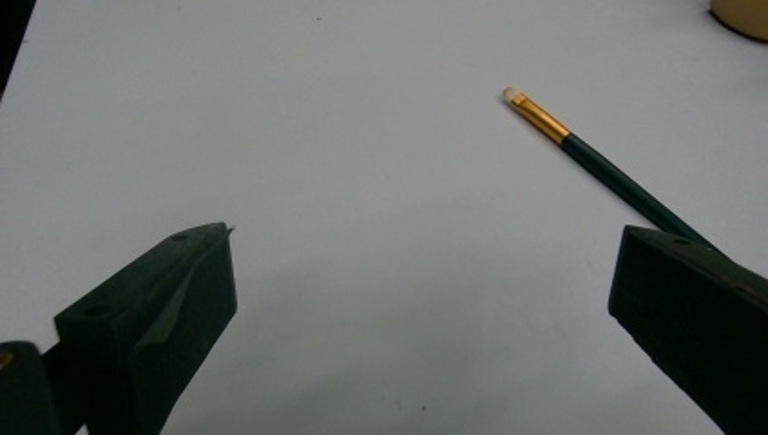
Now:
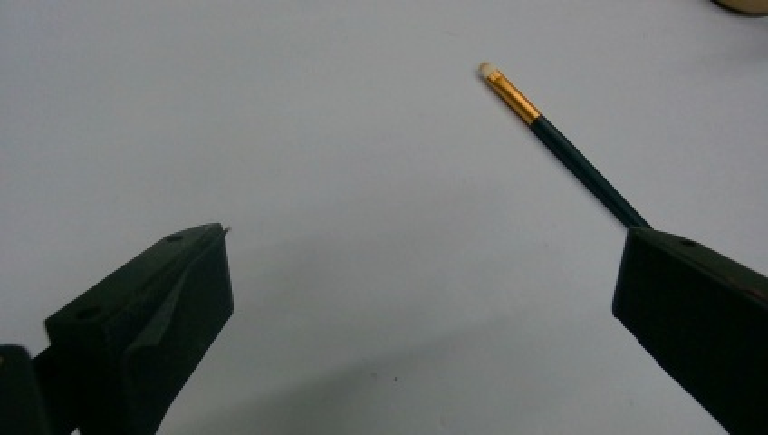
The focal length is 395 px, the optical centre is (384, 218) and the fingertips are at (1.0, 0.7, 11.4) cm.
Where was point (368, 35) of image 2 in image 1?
[389, 68]
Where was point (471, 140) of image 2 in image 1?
[498, 159]
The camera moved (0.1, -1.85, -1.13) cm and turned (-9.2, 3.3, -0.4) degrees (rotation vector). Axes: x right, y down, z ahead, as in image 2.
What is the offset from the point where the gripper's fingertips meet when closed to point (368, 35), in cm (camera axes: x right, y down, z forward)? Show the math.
Same point in image 1: (389, 68)
Lens distortion: small
Corrected for the turn = (389, 68) rotated by (9.2, -3.3, 0.4) degrees = (367, -10)
Parallax in y = -10 − 35 = -45 px
Pixels from centre = -10 − 218 = -228 px
Depth = (focal length × move down − pixels from centre × move ahead) / parallax = (395 × (-1.85) − (-228) × (-1.13)) / (-45) = (-730.75 − 257.64) / (-45) = -988.39 / (-45) = 22.0 cm
Right of the camera = (x − centre x) × depth / focal length = (368 − 384) × 22.0 / 395 = -0.9 cm
Down from the camera = (y − centre y) × depth / focal length = (35 − 218) × 22.0 / 395 = -10.2 cm
Offset = (right, down, depth) − fingertips = (-0.9, -10.2, 22.0) − (1.0, 0.7, 11.4) = (-1.9, -10.9, 10.6) cm
Between the fingers? no
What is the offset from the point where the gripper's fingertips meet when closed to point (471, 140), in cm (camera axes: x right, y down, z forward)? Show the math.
Same point in image 1: (498, 159)
Lens distortion: small
Corrected for the turn = (498, 159) rotated by (9.2, -3.3, 0.4) degrees = (478, 94)
Parallax in y = 94 − 140 = -46 px
Pixels from centre = 94 − 218 = -124 px
Depth = (focal length × move down − pixels from centre × move ahead) / parallax = (395 × (-1.85) − (-124) × (-1.13)) / (-46) = (-730.75 − 140.12) / (-46) = -870.87 / (-46) = 18.9 cm
Right of the camera = (x − centre x) × depth / focal length = (471 − 384) × 18.9 / 395 = 4.2 cm
Down from the camera = (y − centre y) × depth / focal length = (140 − 218) × 18.9 / 395 = -3.7 cm
Offset = (right, down, depth) − fingertips = (4.2, -3.7, 18.9) − (1.0, 0.7, 11.4) = (3.2, -4.4, 7.5) cm
Between the fingers? no
